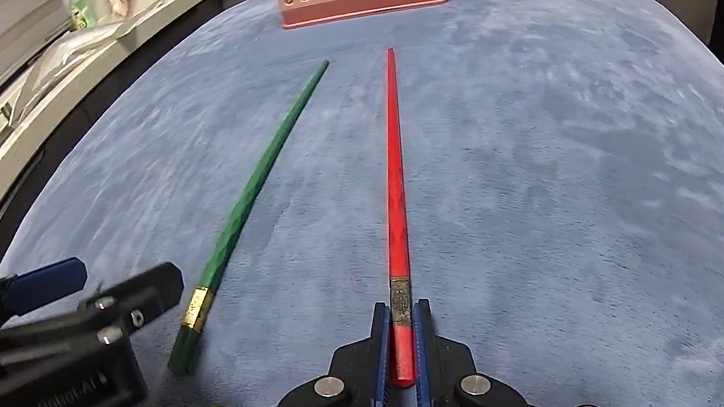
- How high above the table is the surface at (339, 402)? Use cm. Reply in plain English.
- Its height is 4.2 centimetres.
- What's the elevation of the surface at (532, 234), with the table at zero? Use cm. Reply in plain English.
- It's 0.0 centimetres up.
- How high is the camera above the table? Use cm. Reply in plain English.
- The camera is at 12.1 centimetres.
